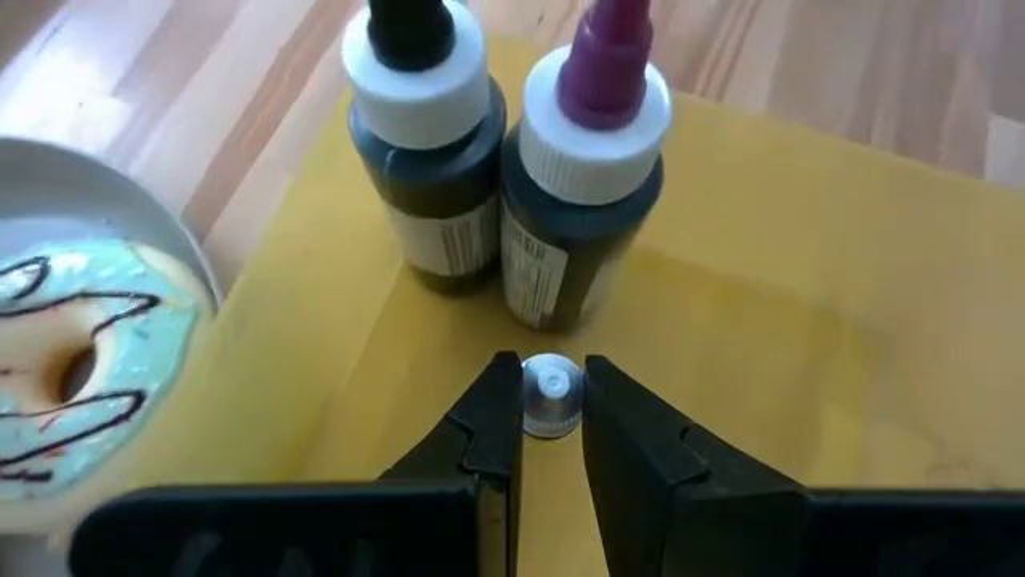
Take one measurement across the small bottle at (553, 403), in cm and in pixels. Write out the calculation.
True size ≈ 1.8 cm
Edges: (553, 353), (553, 438)
Apparent size = 438 - 353 = 85 px
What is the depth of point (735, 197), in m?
0.196
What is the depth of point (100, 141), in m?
0.198
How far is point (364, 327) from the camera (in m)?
0.175
